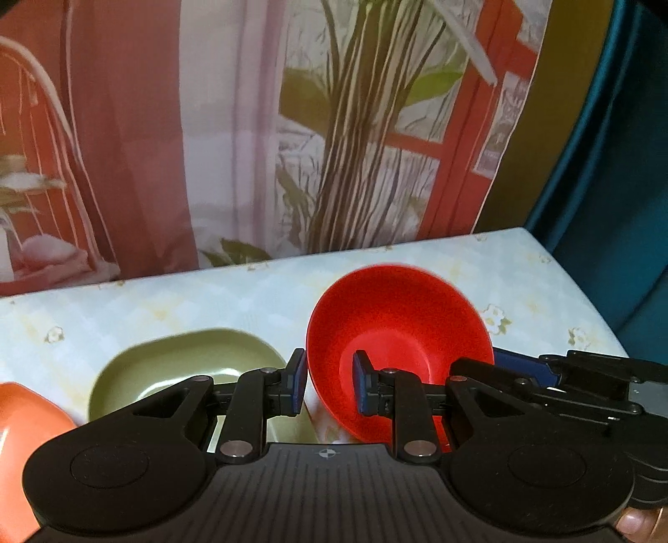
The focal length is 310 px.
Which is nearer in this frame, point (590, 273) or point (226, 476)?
point (226, 476)

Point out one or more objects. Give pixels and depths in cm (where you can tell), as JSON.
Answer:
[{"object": "orange dish", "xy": [21, 426]}, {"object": "olive green dish", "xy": [184, 368], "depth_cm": 20.5}]

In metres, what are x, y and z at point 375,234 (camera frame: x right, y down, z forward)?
(0.062, -0.062, 0.398)

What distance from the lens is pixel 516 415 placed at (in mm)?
68

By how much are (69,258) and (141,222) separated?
12.1 cm

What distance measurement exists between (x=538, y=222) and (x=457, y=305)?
528 mm

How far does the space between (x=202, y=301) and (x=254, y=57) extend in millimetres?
225

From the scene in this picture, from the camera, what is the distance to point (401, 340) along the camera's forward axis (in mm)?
213

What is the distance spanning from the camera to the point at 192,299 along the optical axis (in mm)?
270

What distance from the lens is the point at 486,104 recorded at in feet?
0.951

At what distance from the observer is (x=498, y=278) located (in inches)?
13.65

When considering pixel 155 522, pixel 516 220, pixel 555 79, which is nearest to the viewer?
pixel 155 522

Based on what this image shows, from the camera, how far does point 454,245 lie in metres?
0.385

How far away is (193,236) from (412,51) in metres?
0.311

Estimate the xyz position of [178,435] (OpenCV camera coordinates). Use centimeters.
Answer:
(-3.5, 3.6, 6.1)

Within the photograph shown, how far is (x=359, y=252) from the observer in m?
0.357

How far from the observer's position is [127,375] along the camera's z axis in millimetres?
183

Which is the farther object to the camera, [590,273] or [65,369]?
[590,273]
